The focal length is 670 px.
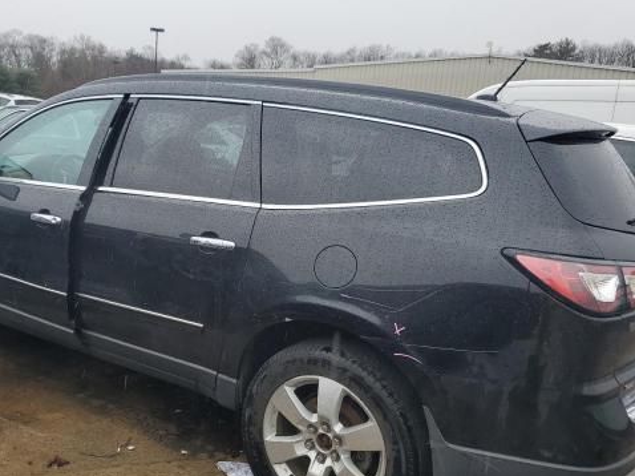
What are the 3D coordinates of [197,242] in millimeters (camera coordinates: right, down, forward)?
(-516, 20, 2826)

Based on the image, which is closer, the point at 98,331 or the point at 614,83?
the point at 98,331

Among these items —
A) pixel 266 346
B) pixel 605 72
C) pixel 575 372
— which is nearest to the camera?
pixel 575 372

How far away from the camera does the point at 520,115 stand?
2580mm

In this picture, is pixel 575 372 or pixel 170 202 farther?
pixel 170 202

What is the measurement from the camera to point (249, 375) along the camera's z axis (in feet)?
9.39

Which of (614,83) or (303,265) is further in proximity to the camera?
(614,83)

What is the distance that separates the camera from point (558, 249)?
225cm

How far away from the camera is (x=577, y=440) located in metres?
2.26

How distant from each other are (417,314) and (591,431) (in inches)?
26.8

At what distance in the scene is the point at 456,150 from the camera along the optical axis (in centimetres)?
249

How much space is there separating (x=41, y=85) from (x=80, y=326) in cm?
5055

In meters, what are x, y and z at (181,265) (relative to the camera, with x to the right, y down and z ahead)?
(-0.60, 0.12, 2.88)

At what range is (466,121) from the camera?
99.2 inches

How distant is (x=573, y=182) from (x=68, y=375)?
306cm

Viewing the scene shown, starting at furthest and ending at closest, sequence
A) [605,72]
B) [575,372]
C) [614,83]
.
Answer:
1. [605,72]
2. [614,83]
3. [575,372]

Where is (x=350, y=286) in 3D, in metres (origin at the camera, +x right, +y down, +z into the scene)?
(0.12, 0.18, 2.47)

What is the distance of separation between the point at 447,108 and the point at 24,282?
2.40 m

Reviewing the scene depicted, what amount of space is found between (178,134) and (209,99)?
223 millimetres

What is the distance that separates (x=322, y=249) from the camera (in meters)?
2.55

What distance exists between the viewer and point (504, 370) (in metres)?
2.25

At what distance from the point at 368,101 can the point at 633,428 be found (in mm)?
1534

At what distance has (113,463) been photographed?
304 cm
